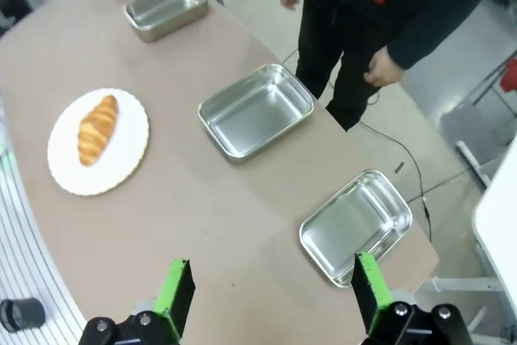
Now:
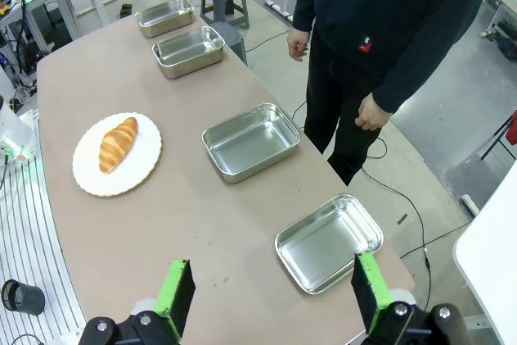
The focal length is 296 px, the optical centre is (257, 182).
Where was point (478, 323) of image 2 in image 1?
[489, 285]
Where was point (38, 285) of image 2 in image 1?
[34, 295]
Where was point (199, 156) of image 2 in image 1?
[195, 133]
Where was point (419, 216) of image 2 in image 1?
[416, 164]
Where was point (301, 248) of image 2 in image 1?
[324, 233]
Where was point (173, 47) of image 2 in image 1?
[148, 5]
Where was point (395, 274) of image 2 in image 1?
[421, 252]
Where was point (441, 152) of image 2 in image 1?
[434, 97]
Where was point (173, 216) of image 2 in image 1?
[174, 210]
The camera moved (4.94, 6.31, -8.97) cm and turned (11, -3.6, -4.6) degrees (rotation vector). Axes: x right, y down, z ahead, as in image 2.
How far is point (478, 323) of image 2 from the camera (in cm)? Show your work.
In image 1: (489, 285)
Lens distortion: too large to triangulate
Depth ≈ 60.8 cm
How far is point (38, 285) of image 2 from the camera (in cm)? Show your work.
In image 1: (34, 295)
Lens distortion: too large to triangulate
Depth ≈ 61.1 cm
